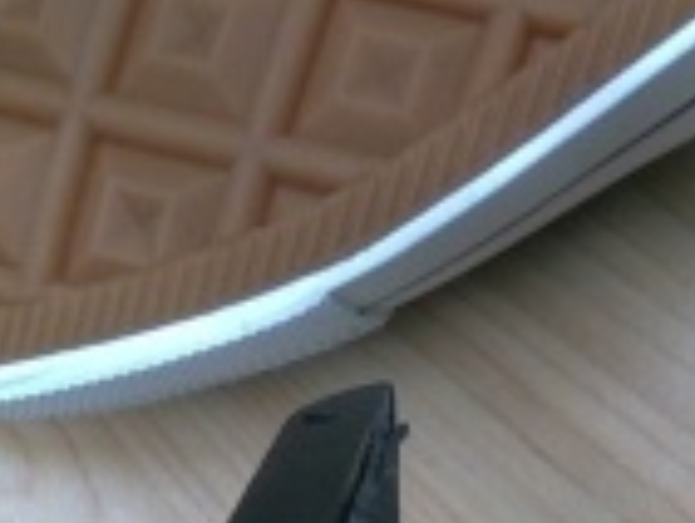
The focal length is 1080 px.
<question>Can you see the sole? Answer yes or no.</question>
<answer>Yes</answer>
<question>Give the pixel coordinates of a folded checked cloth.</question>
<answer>I can't find the folded checked cloth in this picture.</answer>
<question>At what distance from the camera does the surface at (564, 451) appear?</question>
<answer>162 millimeters</answer>
